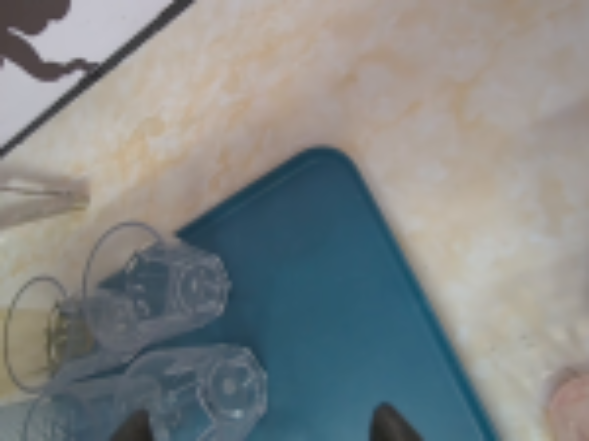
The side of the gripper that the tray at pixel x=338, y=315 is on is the right.
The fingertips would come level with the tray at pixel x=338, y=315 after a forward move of 0.139 meters.
